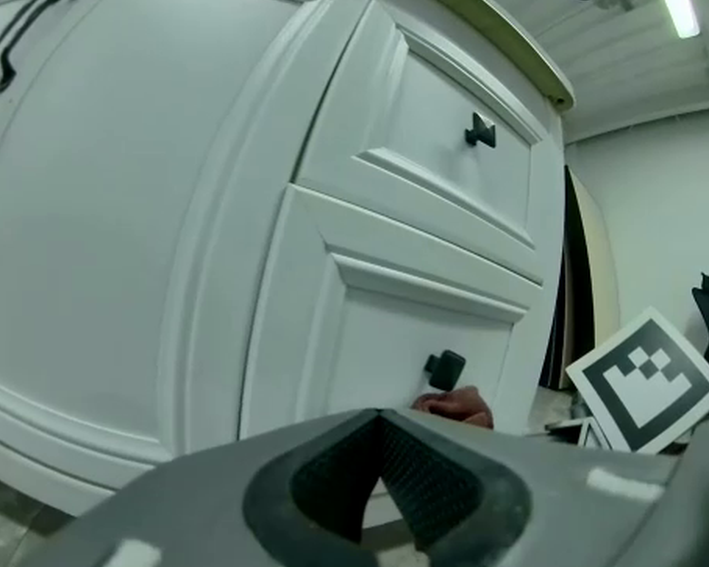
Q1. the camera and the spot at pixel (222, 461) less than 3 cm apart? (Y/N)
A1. N

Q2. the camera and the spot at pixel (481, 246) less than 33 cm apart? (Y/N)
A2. Y

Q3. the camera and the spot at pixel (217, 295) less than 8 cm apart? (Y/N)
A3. N

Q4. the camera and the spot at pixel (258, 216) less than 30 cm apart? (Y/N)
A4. Y

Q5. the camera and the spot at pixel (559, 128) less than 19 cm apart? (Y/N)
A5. N

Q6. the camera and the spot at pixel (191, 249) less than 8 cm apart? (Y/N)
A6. N

